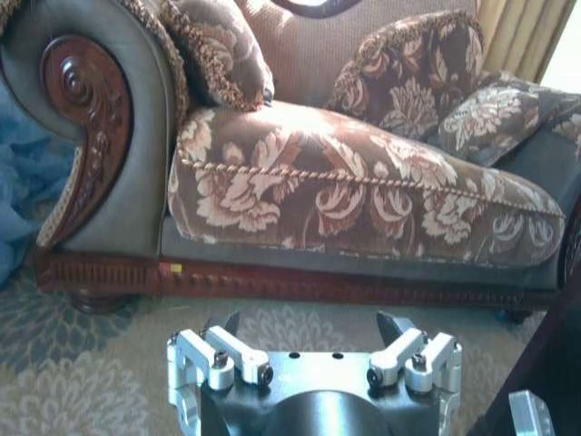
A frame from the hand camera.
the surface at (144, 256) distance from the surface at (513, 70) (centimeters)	318
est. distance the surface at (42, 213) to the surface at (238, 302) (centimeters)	71
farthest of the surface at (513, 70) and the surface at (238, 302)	surface at (513, 70)
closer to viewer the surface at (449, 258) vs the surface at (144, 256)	surface at (144, 256)
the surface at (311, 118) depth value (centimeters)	89
